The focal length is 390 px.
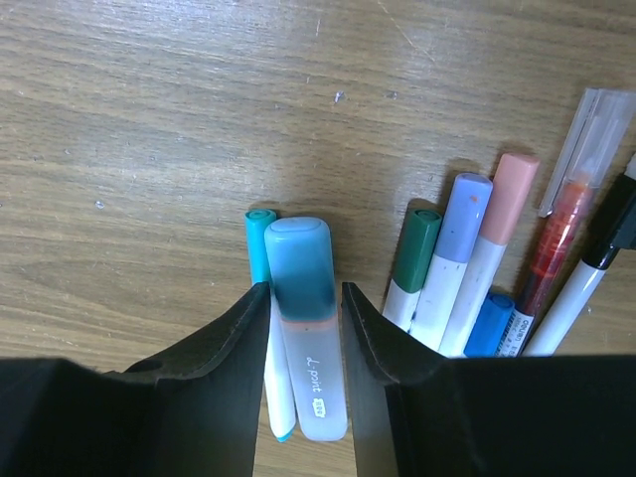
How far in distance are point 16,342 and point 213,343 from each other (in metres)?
0.170

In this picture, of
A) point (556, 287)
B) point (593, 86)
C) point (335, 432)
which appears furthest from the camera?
point (335, 432)

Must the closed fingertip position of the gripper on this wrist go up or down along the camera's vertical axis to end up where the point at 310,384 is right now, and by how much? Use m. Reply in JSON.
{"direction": "down", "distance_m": 0.040}

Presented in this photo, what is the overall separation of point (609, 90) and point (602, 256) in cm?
5.7

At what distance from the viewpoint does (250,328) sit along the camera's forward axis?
106mm

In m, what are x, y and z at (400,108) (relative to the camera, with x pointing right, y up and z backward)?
(0.027, 0.044, -0.131)

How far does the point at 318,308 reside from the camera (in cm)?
14.5

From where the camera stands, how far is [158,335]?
0.185 m

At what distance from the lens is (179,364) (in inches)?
2.95

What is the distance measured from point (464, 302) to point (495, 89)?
0.252 ft

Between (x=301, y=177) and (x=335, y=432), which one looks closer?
(x=301, y=177)

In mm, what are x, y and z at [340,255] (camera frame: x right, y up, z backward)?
(8, -6, -158)

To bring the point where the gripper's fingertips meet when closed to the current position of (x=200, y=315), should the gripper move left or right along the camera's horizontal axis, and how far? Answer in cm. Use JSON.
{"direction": "left", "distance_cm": 4.9}

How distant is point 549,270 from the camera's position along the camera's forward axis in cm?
14.4

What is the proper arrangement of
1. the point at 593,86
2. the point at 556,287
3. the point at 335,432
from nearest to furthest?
1. the point at 593,86
2. the point at 556,287
3. the point at 335,432

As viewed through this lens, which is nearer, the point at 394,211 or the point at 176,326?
the point at 394,211

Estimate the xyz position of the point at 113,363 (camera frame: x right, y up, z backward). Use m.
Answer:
(-0.105, -0.062, -0.196)

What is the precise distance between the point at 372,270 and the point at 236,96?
84 millimetres

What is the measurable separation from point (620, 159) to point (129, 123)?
0.173 meters

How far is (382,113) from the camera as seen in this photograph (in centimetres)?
13.2

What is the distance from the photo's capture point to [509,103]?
0.128 metres

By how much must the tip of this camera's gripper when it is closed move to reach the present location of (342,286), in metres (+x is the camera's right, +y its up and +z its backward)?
(0.014, 0.002, -0.002)

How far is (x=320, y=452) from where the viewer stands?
21.4cm

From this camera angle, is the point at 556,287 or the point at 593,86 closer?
the point at 593,86

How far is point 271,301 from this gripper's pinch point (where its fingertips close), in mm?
13

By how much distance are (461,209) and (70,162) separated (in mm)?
147

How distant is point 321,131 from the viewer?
137mm
